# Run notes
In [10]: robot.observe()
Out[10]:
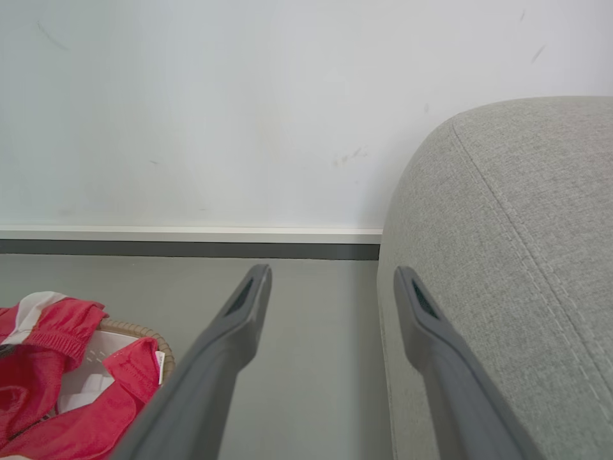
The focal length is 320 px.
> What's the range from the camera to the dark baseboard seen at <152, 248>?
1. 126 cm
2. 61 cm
2. 61 cm
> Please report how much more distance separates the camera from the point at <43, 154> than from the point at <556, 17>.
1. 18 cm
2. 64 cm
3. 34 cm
1. 18 cm
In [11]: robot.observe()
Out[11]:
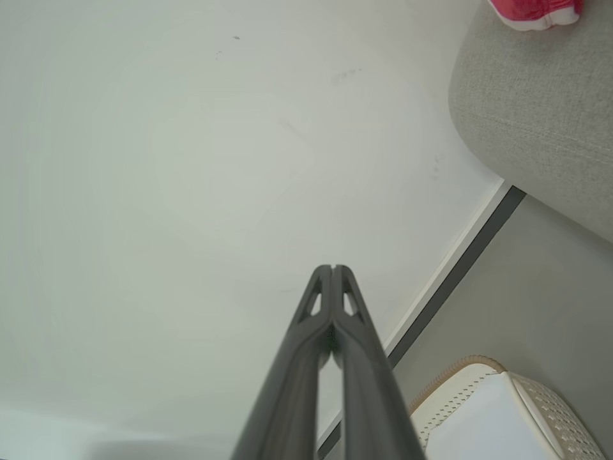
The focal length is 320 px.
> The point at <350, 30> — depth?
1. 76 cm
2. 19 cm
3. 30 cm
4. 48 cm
4. 48 cm
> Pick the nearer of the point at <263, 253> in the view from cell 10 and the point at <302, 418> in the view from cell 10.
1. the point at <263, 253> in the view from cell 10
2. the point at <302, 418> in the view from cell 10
2. the point at <302, 418> in the view from cell 10
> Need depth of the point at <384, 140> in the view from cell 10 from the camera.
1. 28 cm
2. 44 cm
2. 44 cm
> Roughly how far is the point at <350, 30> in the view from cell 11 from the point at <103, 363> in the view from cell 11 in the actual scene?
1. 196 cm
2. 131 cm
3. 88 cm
3. 88 cm
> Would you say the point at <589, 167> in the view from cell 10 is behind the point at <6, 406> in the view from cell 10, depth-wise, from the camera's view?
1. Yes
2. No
2. No
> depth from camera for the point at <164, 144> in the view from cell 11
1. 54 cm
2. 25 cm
1. 54 cm
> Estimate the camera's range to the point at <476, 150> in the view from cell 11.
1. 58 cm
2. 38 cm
2. 38 cm
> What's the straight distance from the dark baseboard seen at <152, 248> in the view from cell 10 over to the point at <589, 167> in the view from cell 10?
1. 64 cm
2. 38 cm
1. 64 cm
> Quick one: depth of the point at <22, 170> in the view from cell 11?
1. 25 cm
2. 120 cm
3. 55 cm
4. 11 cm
3. 55 cm
